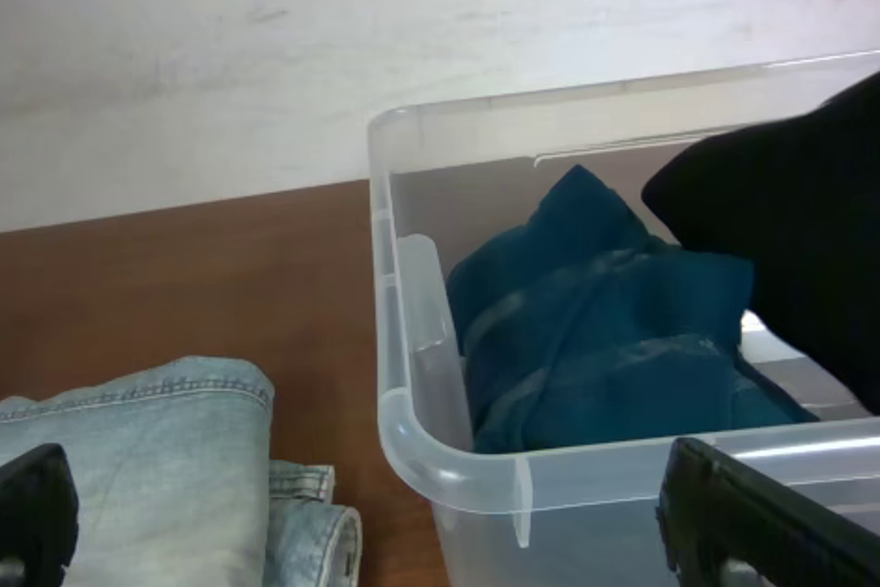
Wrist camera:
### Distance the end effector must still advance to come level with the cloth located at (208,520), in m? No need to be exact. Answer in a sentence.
The forward offset of the cloth located at (208,520) from the gripper's fingertips along the gripper's pointing direction is 0.10 m.

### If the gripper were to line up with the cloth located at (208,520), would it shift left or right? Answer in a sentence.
To bring the tool in line with the cloth located at (208,520), nudge it left.

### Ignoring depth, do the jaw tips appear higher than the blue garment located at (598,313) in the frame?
No.

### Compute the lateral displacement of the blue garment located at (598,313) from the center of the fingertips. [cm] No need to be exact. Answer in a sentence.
In the left-right direction, the blue garment located at (598,313) is displaced from the claw by 10 cm right.

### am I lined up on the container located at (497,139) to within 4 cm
No.

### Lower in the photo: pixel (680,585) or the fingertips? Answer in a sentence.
Pixel (680,585) is lower in the photo.

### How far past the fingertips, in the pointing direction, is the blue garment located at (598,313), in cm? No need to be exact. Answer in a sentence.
The along-axis distance from the fingertips to the blue garment located at (598,313) works out to 17 cm.

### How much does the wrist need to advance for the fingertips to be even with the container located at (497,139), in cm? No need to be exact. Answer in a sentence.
Moving straight along its axis, the tool tip reaches the level of the container located at (497,139) after 28 cm.

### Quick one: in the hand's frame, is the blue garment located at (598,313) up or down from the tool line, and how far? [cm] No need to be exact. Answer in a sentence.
The up/down move of the end effector in its own frame that lines it up with the blue garment located at (598,313) is 7 cm down.

